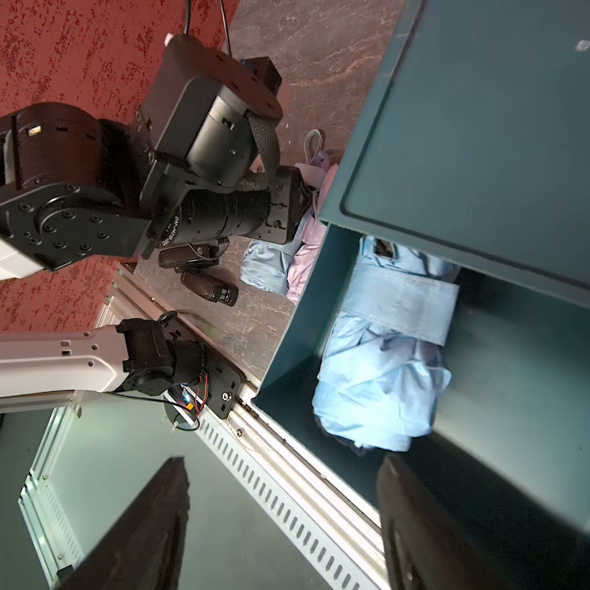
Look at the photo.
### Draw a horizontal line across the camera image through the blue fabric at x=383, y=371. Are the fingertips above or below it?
below

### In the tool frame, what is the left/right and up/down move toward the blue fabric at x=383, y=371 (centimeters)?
right 5.7 centimeters and down 3.2 centimeters

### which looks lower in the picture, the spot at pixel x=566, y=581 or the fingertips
the spot at pixel x=566, y=581

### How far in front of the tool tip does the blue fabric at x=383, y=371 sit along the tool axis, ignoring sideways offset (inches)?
approximately 3.3 inches

